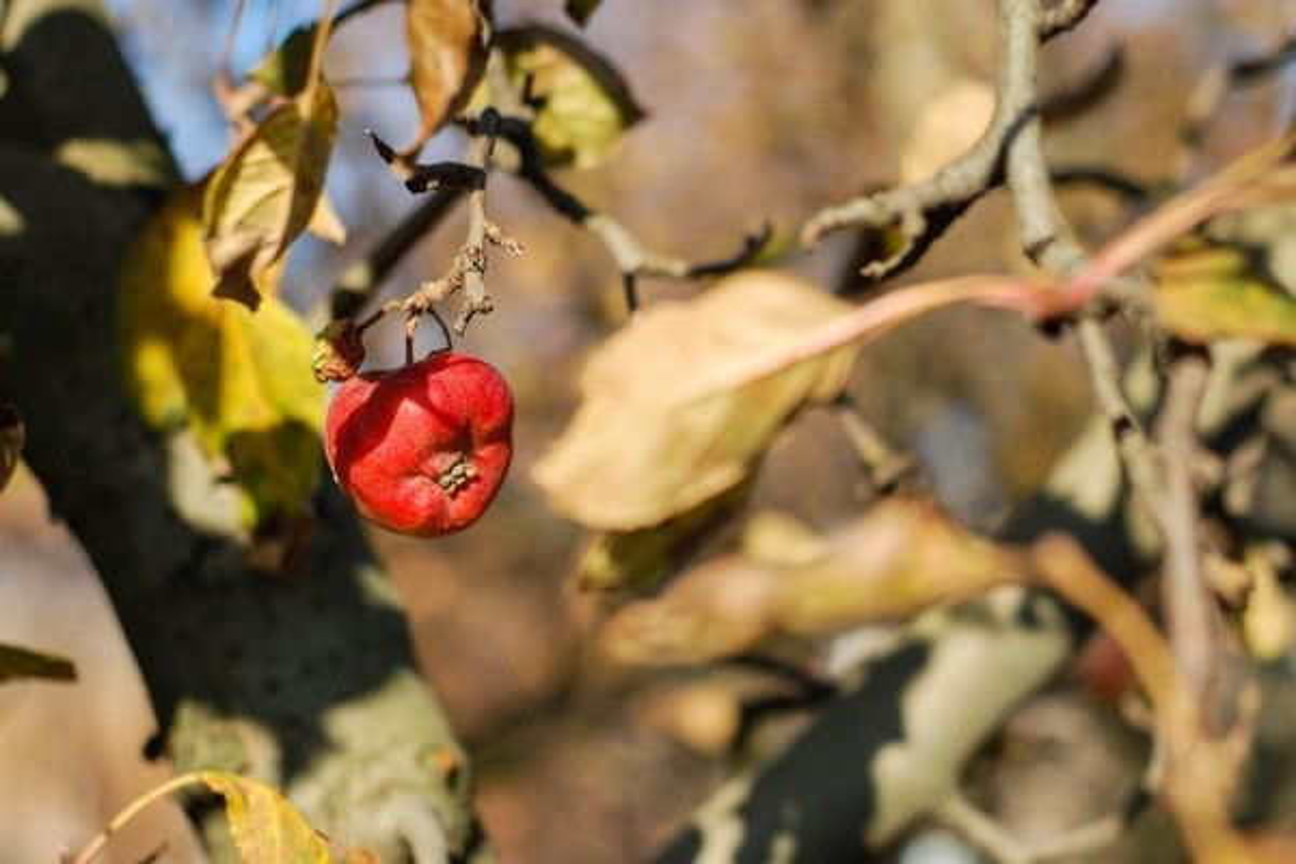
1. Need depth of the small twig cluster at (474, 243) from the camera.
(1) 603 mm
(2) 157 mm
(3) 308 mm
(3) 308 mm
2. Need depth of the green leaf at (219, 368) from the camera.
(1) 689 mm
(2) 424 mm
(2) 424 mm
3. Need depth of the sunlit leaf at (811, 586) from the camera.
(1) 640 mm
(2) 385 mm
(2) 385 mm
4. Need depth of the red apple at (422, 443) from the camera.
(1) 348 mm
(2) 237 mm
(1) 348 mm
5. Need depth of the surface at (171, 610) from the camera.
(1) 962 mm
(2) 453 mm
(2) 453 mm
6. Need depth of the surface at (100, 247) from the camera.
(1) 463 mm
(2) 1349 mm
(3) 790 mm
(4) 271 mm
(1) 463 mm
